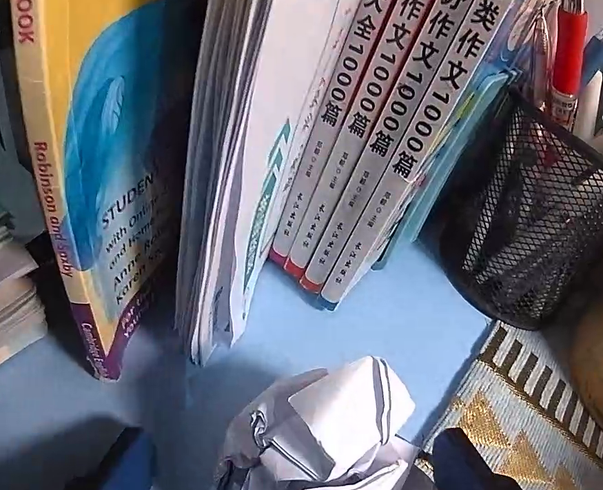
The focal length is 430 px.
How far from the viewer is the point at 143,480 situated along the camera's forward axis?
0.092 meters

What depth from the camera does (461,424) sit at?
141 mm

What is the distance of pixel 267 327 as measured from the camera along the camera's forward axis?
154mm

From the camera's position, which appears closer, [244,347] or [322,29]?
[322,29]

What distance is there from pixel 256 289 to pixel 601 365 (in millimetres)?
165

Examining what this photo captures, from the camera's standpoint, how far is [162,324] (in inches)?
5.62

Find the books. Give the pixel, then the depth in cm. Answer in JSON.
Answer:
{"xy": [366, 87], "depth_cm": 11.2}

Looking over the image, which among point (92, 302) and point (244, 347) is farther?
point (244, 347)

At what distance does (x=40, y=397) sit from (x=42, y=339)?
2.3 centimetres

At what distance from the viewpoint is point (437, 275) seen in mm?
202

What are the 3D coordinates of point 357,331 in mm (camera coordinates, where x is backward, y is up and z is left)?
(-163, -34, -22)

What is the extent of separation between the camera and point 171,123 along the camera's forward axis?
0.105m

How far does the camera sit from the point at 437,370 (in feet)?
0.521

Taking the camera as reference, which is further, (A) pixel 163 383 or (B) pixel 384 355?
(B) pixel 384 355

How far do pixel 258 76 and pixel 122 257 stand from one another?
0.064m

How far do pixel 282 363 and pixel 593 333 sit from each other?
155mm

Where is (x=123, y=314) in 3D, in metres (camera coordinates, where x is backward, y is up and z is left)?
(-0.120, -0.020, 0.055)

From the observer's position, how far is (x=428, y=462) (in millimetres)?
125
